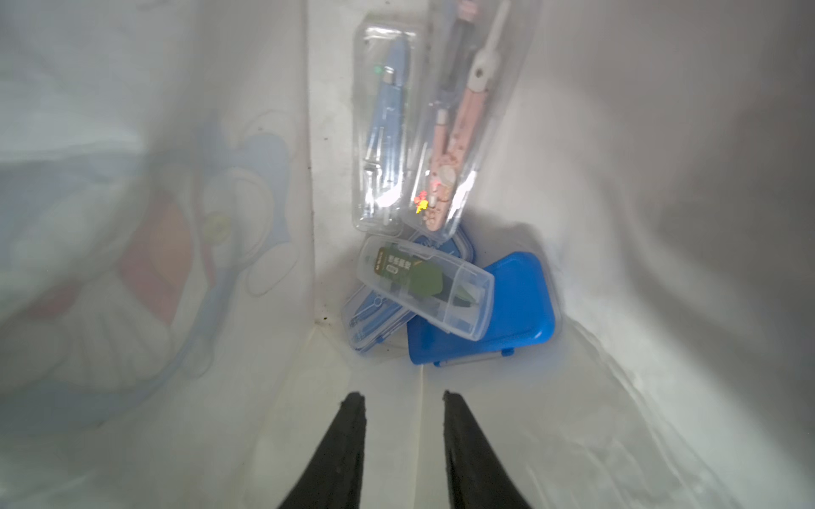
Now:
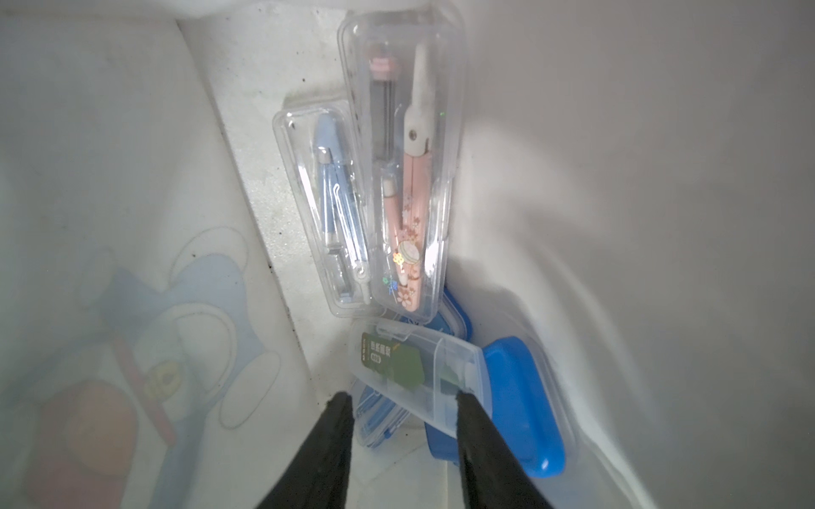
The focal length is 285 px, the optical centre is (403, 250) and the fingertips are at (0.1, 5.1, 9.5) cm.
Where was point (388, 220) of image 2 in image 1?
[433, 146]
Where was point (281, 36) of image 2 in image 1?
out of view
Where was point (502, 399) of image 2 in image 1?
[507, 294]
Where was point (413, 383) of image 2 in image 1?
[424, 295]
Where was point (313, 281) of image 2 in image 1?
[341, 193]
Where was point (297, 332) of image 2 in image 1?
[314, 236]
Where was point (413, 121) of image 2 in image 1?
[482, 61]
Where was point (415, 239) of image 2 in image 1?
[455, 164]
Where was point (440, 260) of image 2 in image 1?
[468, 191]
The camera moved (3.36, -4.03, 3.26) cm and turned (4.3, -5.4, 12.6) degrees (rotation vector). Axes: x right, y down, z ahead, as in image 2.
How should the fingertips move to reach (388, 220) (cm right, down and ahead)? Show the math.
In image 1: (433, 146)
Lens distortion: small, but non-square pixels can throw off triangulation
Depth by eye: about 16.1 cm
Right of the camera = (x - centre x) * depth / focal length = (388 - 403) * 16.1 / 285 = -0.8 cm
Down from the camera = (y - centre y) * depth / focal length = (220 - 250) * 16.1 / 285 = -1.7 cm
Offset = (right, down, depth) - fingertips = (-0.8, -1.7, 16.1) - (0.1, 5.1, 9.5) = (-0.9, -6.8, 6.6) cm
Between the fingers? no
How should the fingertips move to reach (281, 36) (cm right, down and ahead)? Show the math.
In image 1: out of view, so can't triangulate
Depth by eye: about 13.6 cm
Right of the camera: about -5.8 cm
Down from the camera: about -9.5 cm
Offset = (right, down, depth) - fingertips = (-5.8, -9.5, 13.6) - (0.1, 5.1, 9.5) = (-5.9, -14.6, 4.1) cm
Between the fingers? no
